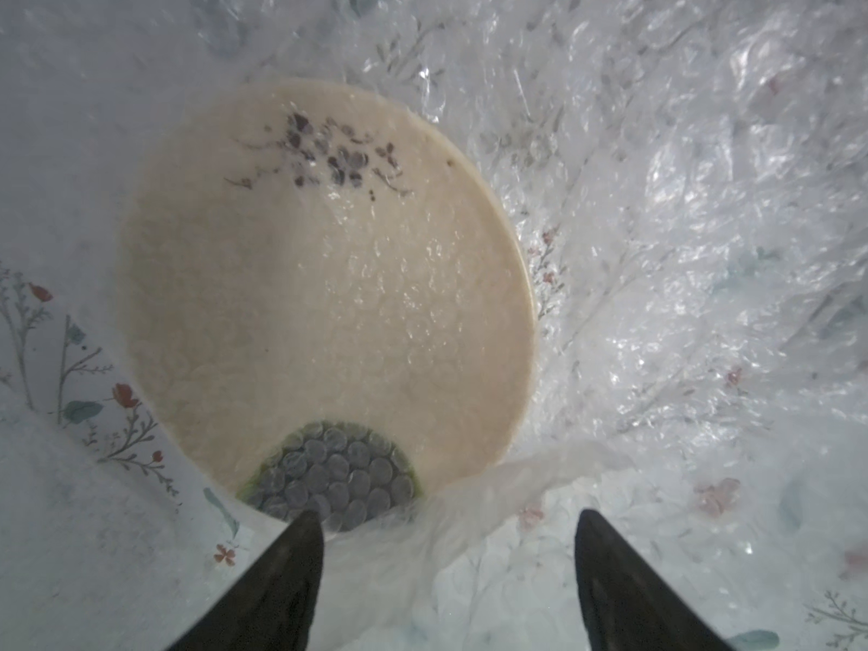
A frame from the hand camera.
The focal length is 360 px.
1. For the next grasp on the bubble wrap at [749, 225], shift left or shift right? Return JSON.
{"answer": "right"}
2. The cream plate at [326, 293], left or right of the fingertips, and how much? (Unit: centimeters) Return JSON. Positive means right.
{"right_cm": -4.9}
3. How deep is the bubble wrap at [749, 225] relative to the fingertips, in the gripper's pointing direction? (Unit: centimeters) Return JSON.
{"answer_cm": 5.4}
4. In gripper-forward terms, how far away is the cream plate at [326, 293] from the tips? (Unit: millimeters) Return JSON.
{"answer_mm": 66}
